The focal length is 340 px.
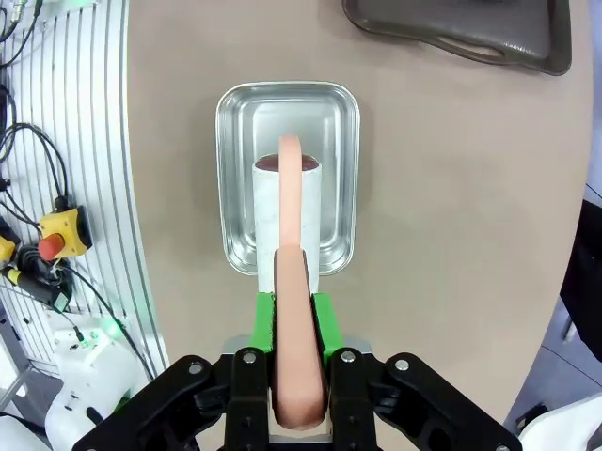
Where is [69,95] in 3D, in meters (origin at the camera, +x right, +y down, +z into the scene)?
(-0.396, -0.234, 0.452)

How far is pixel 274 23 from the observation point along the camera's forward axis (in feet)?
1.00

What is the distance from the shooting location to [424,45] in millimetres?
311

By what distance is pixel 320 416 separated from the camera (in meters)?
0.10

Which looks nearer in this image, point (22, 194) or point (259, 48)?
point (259, 48)

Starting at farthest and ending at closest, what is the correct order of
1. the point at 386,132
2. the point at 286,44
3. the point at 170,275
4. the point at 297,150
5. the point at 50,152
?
the point at 50,152
the point at 170,275
the point at 386,132
the point at 286,44
the point at 297,150

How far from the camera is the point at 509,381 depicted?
47.7 centimetres

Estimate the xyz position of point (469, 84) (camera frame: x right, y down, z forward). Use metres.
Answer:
(0.188, -0.166, 0.324)

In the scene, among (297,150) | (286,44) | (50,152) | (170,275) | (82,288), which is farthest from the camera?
(82,288)

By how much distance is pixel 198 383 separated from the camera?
0.09 metres

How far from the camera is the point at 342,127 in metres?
0.29

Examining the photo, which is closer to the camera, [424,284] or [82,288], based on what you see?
[424,284]

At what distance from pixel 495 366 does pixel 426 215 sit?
305 millimetres

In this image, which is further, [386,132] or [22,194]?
[22,194]

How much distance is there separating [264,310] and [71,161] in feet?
1.81

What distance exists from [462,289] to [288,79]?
1.098 ft

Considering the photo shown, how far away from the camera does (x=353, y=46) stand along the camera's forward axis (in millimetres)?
315

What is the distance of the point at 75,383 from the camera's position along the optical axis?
488mm

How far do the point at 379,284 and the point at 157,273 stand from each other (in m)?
0.28

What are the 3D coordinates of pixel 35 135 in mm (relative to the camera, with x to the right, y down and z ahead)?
(-490, -178, 471)

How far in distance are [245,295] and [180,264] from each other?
3.52 inches

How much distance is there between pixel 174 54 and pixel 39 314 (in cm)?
66.7

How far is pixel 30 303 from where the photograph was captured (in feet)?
1.95
